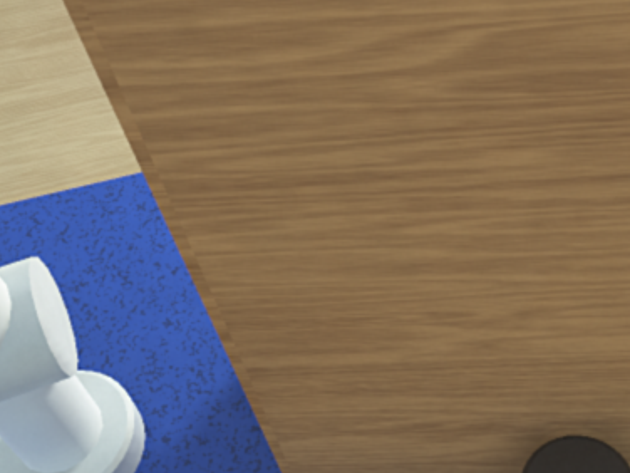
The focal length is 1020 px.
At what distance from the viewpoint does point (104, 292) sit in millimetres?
932

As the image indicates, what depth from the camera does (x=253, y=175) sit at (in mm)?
473

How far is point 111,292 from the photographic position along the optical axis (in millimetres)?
931

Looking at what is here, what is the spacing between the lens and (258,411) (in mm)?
670

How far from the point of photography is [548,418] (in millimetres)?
646

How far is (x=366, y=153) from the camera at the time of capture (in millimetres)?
454
